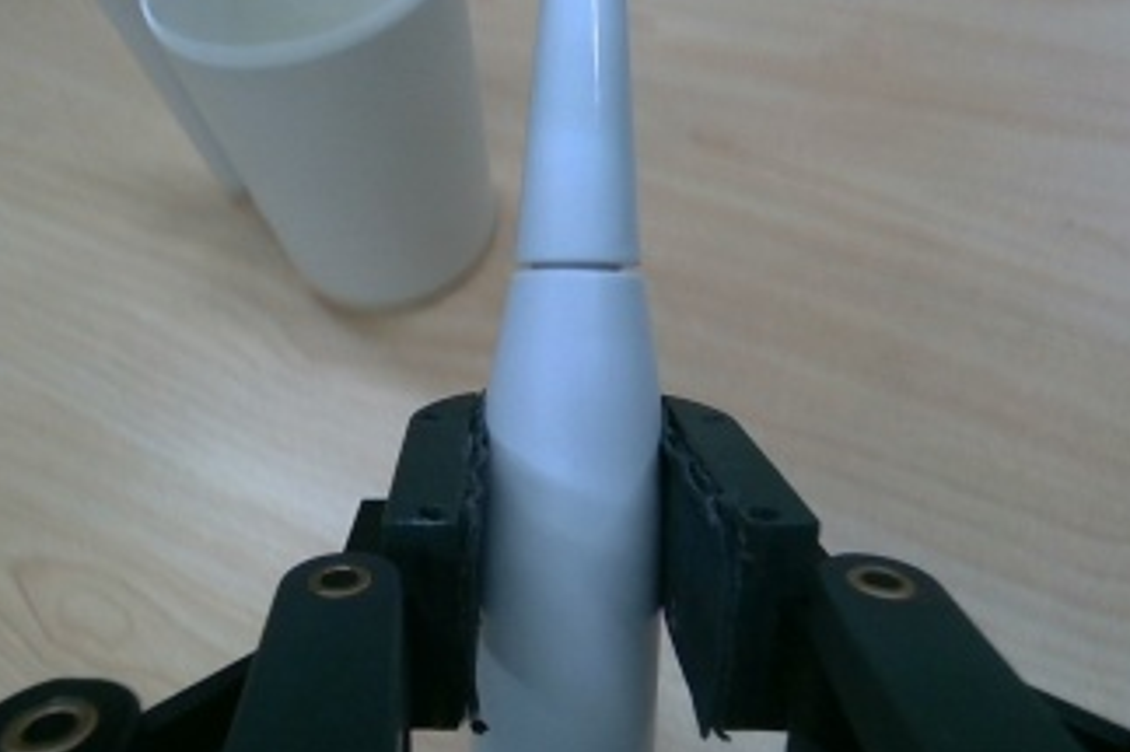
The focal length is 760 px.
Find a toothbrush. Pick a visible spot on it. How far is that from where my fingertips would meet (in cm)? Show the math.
Where the fingertips would meet: at (562, 453), depth ≈ 11.2 cm
Toothbrush: at (568, 652), depth ≈ 9.0 cm
Forward = object depth - fingertip depth = 9.0 - 11.2 = -2.2 cm
Right of the fingertips ≈ -0.1 cm
Down from the fingertips ≈ 2.2 cm
Straight-line distance = √(forward² + right² + down²) = √((-2.2)² + (-0.1)² + 2.2²) = 3.1 cm
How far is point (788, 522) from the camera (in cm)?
7.2
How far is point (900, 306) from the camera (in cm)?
22.1
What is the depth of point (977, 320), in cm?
21.5
